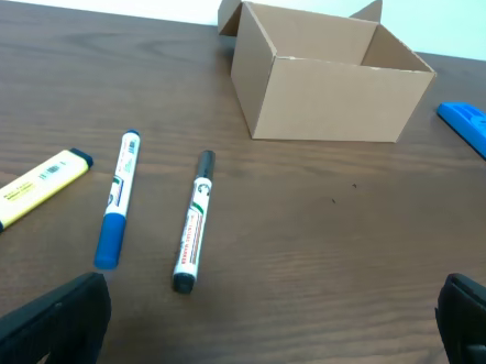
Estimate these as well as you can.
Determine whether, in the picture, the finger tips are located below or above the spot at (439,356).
The finger tips appear above the spot at (439,356) in the picture.

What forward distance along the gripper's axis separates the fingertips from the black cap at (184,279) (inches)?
4.3 inches ahead.

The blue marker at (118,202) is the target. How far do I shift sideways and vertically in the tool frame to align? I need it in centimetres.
Move the gripper 11.4 centimetres left and 7.0 centimetres down.

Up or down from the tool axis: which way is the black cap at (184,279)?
In gripper coordinates, pointing straight at the black cap at (184,279) requires the gripper to move down.

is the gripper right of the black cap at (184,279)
yes

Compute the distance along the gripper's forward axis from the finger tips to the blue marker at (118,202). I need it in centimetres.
15.7 centimetres from the fingertips.

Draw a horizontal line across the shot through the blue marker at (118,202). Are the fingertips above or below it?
In the shot, the fingertips are below the blue marker at (118,202).

